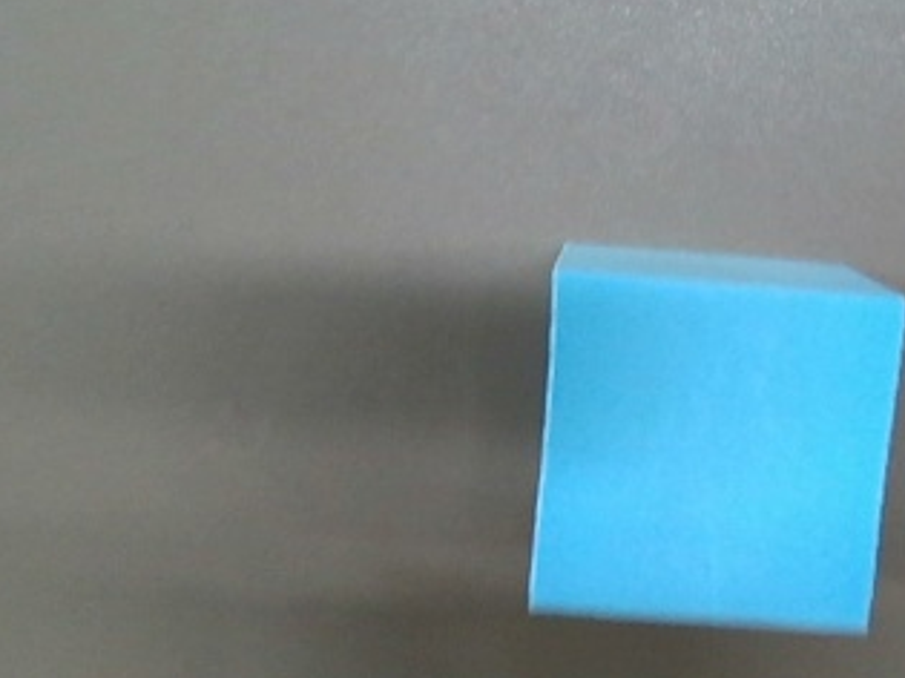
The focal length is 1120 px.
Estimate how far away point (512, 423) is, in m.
0.245
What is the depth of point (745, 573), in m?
0.191
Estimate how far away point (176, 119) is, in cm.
23.4
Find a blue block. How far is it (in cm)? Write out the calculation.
Position in the image: (719, 397)
Opposite edges: (547, 427), (885, 453)
Span in the image = √((885 − 547)² + (453 − 427)²) = 339 px
Physical span ≈ 5.7 cm
Depth = focal length × physical span / span in the image = 1120 × 5.7 / 339 = 18.8 cm
